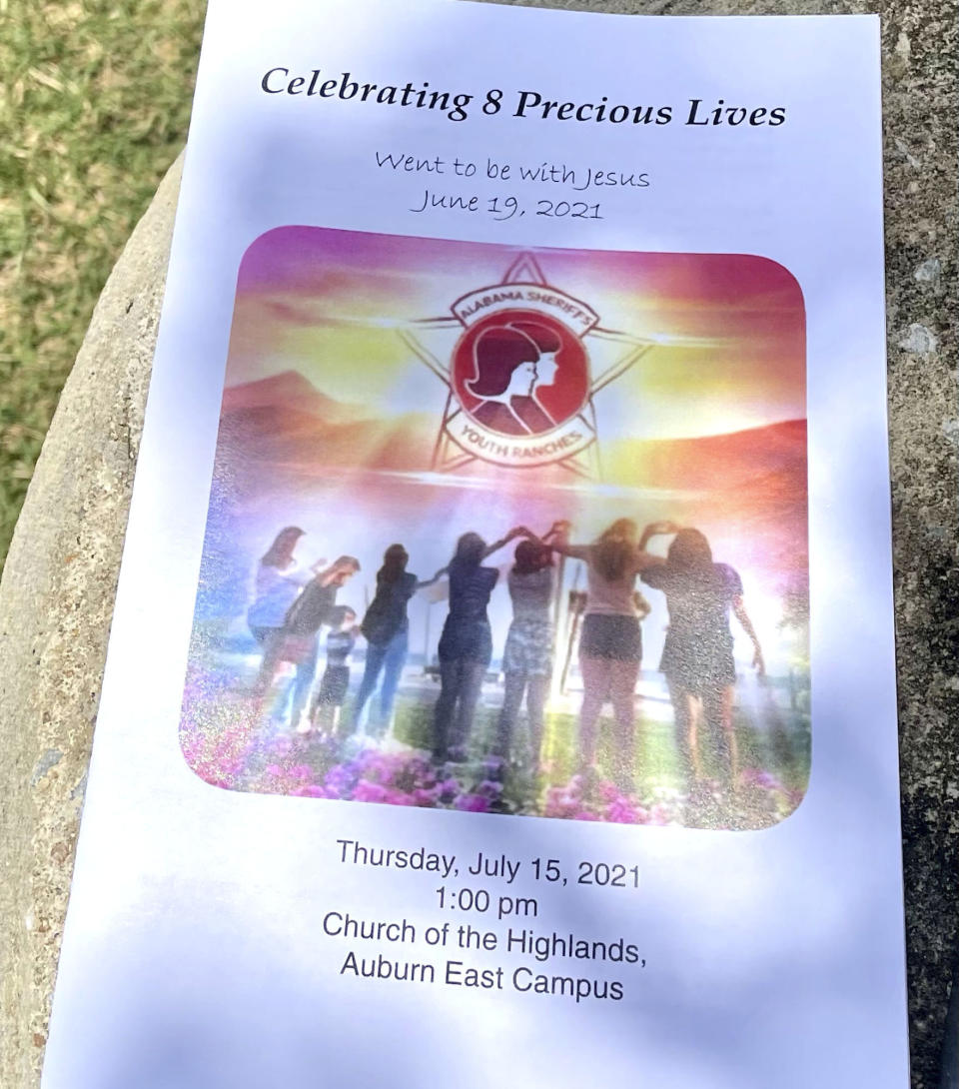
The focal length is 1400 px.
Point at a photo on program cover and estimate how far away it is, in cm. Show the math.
Position in the image: (506, 532)
Edges: (215, 480), (806, 588)
Apparent size = sqrt((806 - 215)**2 + (588 - 480)**2) = 601 px
True size ~ 11.1 cm
Distance from the camera = focal length * true size / apparent size = 1400 * 11.1 / 601 = 25.9 cm
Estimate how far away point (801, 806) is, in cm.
24.7
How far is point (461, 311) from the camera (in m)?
0.267
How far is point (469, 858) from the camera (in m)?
0.248
